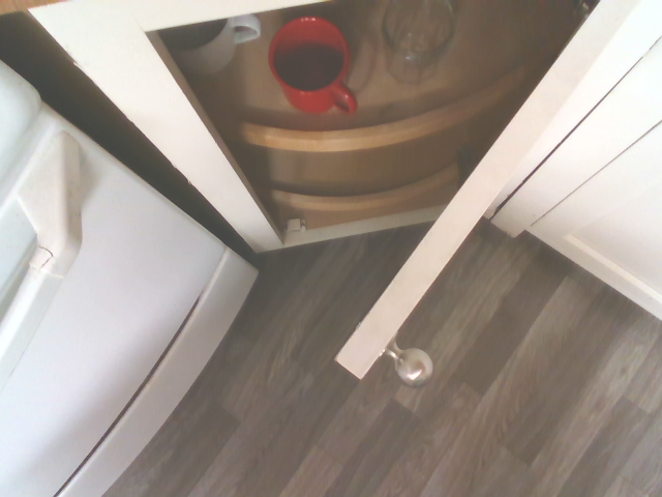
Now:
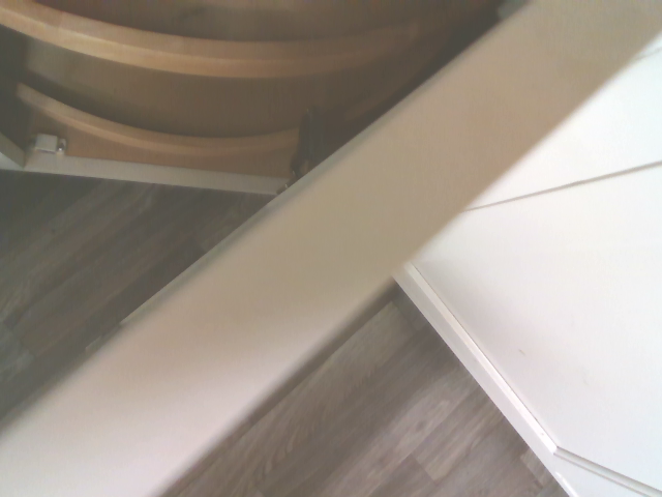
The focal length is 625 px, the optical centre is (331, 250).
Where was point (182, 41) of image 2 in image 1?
[388, 126]
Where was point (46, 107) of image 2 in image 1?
[291, 200]
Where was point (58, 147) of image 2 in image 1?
[301, 225]
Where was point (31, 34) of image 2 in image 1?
[307, 149]
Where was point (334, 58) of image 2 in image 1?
[476, 105]
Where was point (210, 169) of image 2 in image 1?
[400, 211]
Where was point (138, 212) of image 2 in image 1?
[356, 258]
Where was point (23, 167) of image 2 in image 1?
[283, 244]
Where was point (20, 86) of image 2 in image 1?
[273, 191]
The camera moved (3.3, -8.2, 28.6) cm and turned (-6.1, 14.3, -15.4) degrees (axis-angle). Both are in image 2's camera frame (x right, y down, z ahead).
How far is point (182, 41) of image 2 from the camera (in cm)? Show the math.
Match in image 1: (388, 126)
Lens distortion: small
With the camera's turn undone = (388, 126) rotated by (6.1, -14.3, 15.4) degrees = (273, 54)
Shift in x = 273 - 182 = 91 px
Pixels from centre = 273 - 331 = -58 px
Depth = (focal length * move right - pixels from centre * move ahead) / shift = (625 * 3.3 - (-58) * 28.6) / 91 = (2062.5 - (-1658.8)) / 91 = 3721.3 / 91 = 40.9 cm
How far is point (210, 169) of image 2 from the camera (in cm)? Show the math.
Match in image 1: (400, 211)
Lens distortion: small
With the camera's turn undone = (400, 211) rotated by (6.1, -14.3, 15.4) degrees = (262, 143)
Shift in x = 262 - 210 = 52 px
Pixels from centre = 262 - 331 = -69 px
Depth = (focal length * move right - pixels from centre * move ahead) / shift = (625 * 3.3 - (-69) * 28.6) / 52 = (2062.5 - (-1973.4)) / 52 = 4035.9 / 52 = 77.6 cm
